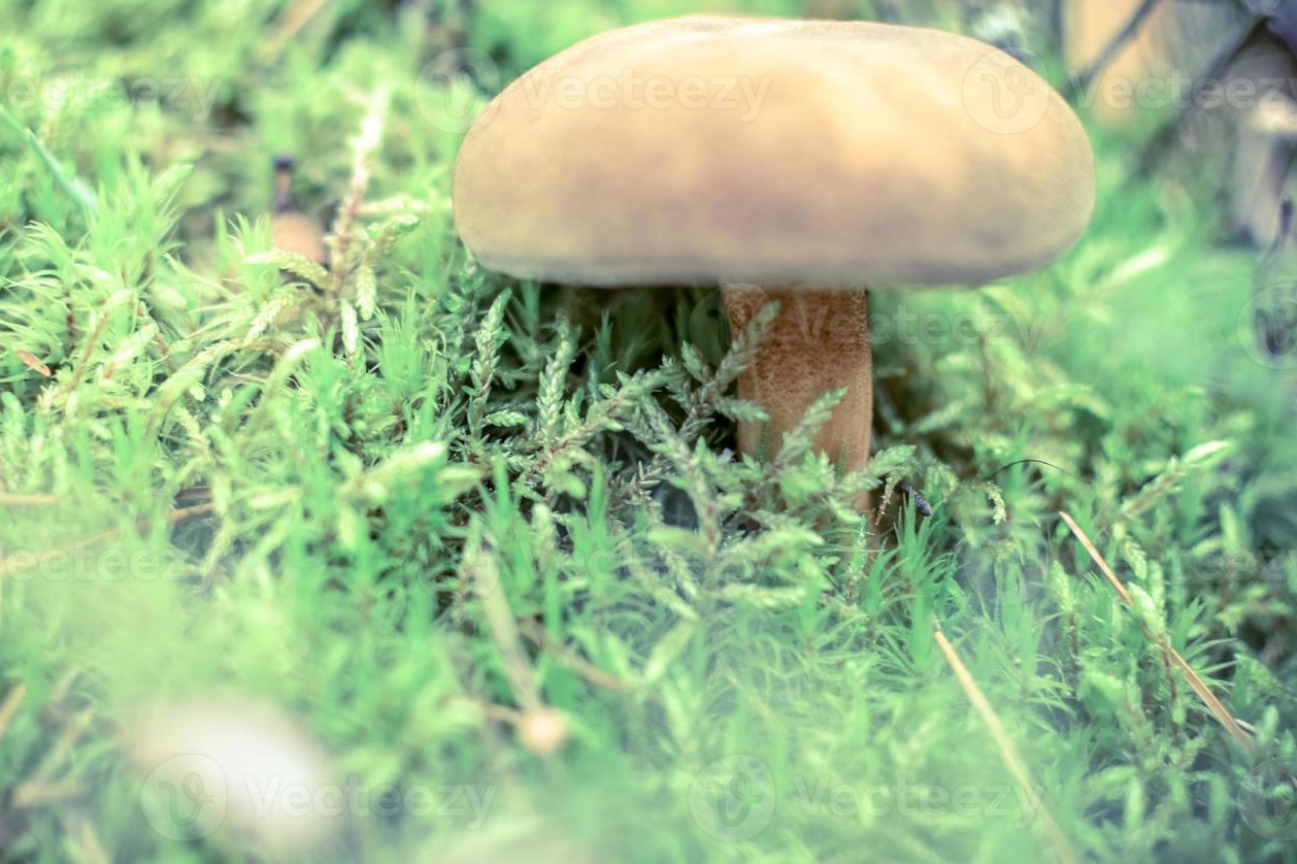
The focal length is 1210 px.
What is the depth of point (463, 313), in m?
0.150
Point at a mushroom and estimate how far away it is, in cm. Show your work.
Location: (775, 185)
Edges: (455, 176), (1091, 194)
Size in pixels = sqrt((1091 - 455)^2 + (194 - 176)^2) = 636 px
True size ≈ 6.2 cm
Distance from the camera = focal length * true size / size in pixels = 1210 * 6.2 / 636 = 11.8 cm
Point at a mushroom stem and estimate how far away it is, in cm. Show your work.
Location: (807, 368)
Edges: (786, 289), (844, 466)
Size in pixels = sqrt((844 - 786)^2 + (466 - 289)^2) = 186 px
True size ≈ 2.2 cm
Distance from the camera = focal length * true size / size in pixels = 1210 * 2.2 / 186 = 14.3 cm
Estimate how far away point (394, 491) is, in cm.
12.7
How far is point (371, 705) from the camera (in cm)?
11.0
